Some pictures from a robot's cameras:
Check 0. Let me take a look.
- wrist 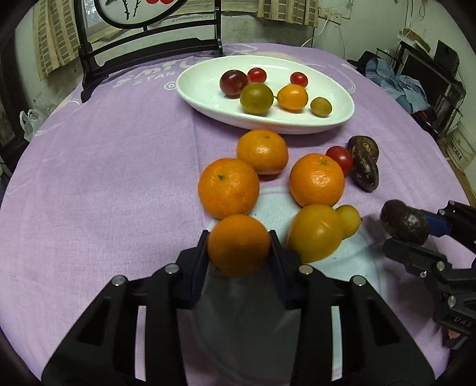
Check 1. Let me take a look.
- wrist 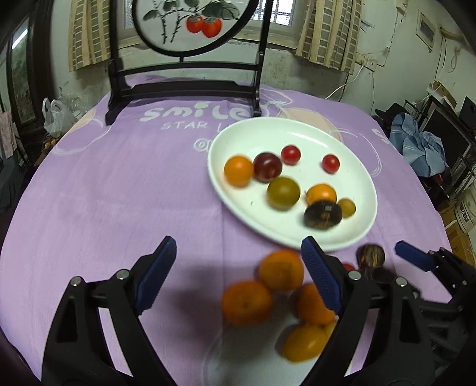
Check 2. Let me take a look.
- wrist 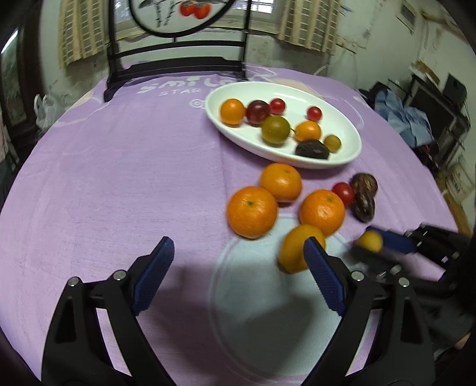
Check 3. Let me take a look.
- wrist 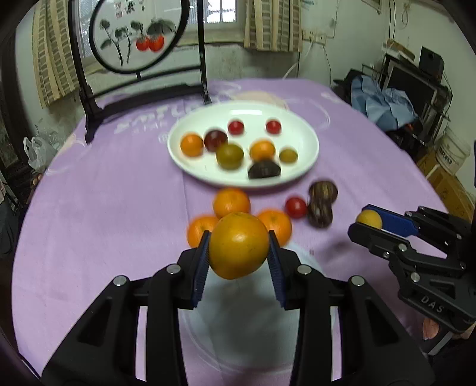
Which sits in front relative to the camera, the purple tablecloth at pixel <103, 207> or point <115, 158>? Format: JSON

{"result": "purple tablecloth at pixel <103, 207>"}

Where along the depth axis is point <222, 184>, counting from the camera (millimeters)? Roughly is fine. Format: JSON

{"result_mm": 218}

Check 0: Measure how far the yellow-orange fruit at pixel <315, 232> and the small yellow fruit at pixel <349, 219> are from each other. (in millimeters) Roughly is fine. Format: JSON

{"result_mm": 41}

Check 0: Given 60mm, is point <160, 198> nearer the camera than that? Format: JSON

{"result": false}

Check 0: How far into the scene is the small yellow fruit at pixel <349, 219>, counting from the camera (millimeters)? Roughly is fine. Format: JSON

{"result_mm": 116}

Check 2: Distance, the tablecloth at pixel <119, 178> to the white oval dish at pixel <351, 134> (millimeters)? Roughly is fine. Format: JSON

{"result_mm": 350}

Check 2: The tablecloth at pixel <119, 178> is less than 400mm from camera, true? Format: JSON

{"result": true}

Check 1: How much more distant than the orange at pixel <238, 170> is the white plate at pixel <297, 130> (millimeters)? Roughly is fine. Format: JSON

{"result_mm": 105}

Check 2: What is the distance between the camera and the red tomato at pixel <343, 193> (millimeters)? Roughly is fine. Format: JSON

{"result_mm": 177}

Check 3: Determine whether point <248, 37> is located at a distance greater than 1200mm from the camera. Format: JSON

{"result": false}

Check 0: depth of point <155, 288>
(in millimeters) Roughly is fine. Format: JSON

{"result_mm": 63}

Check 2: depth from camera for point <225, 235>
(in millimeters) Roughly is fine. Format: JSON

{"result_mm": 157}

